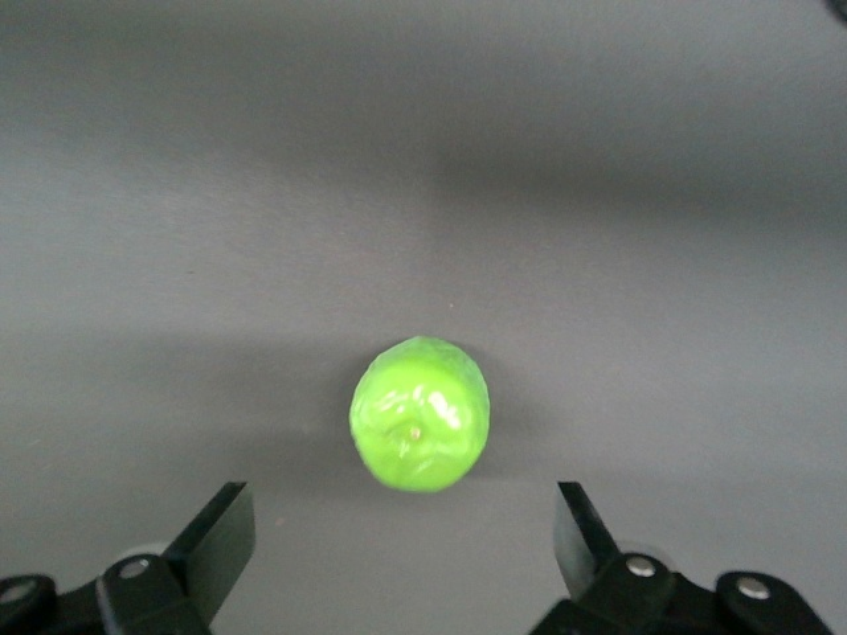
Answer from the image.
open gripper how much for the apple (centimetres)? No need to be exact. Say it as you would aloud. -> Seven centimetres
